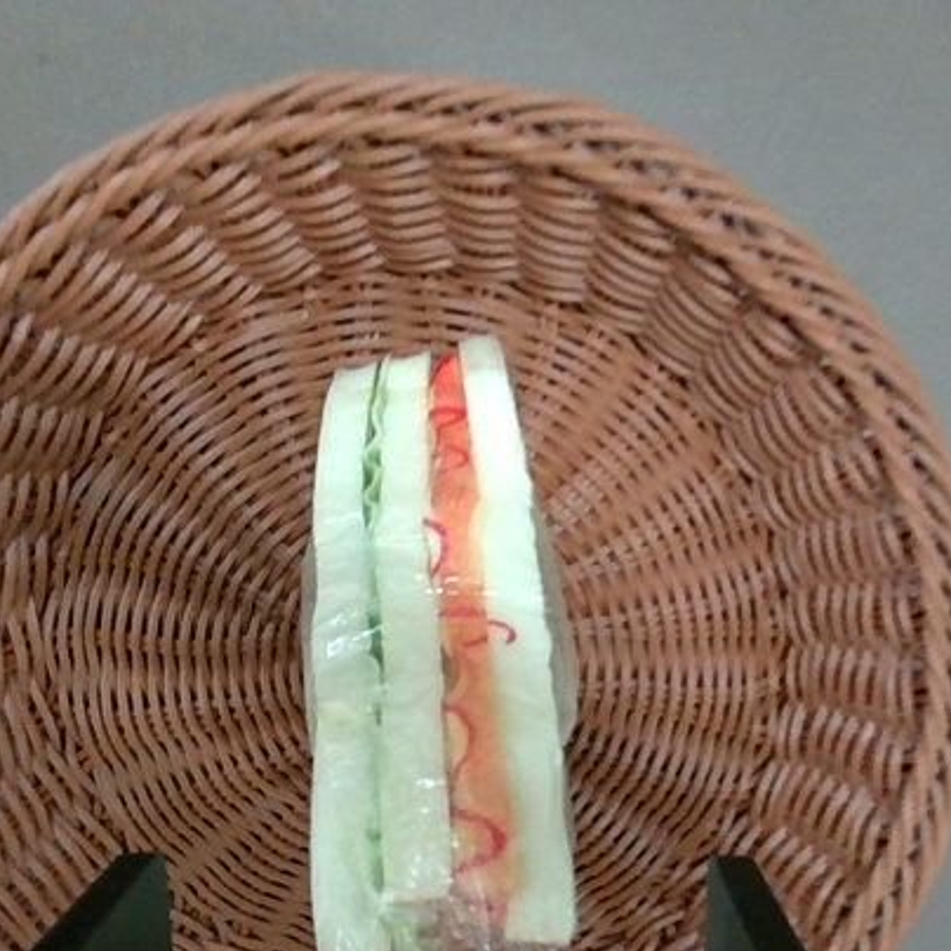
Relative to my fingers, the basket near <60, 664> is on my left.
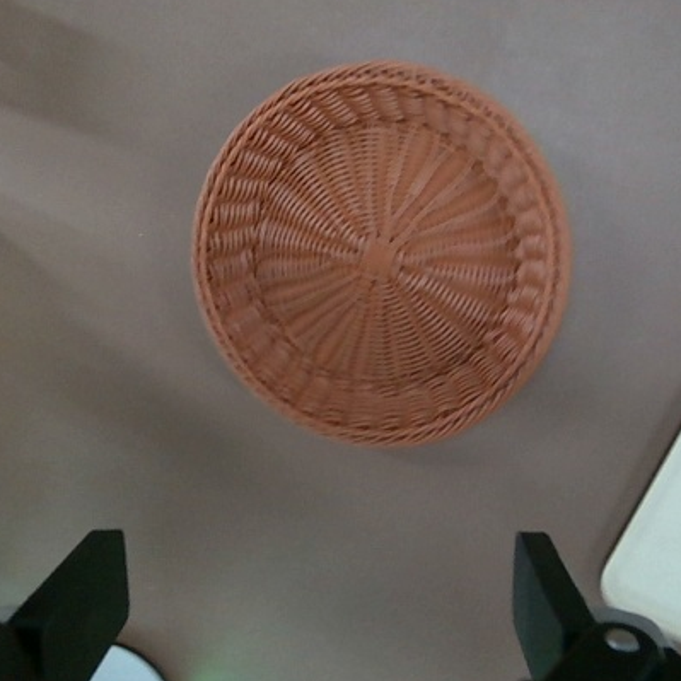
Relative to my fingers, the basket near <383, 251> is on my right.
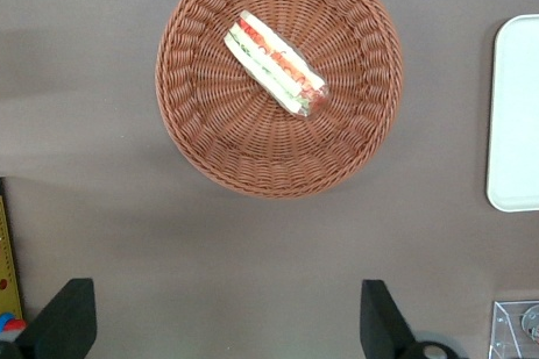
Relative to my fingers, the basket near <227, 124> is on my left.
